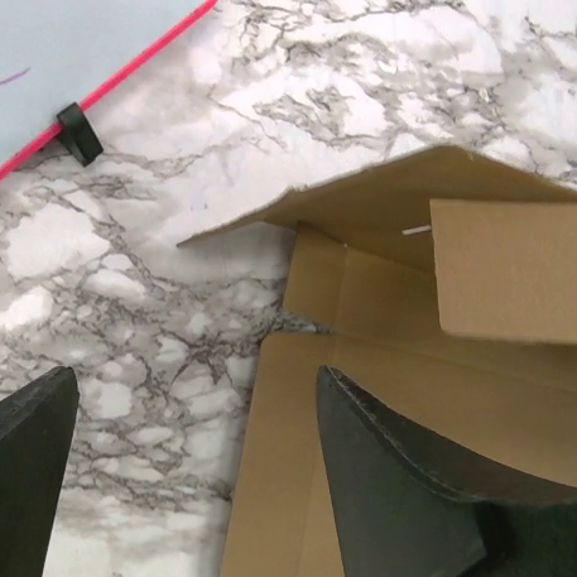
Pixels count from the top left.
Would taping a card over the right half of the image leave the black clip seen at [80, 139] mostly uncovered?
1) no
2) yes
2
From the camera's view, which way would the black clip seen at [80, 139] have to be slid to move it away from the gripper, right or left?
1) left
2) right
1
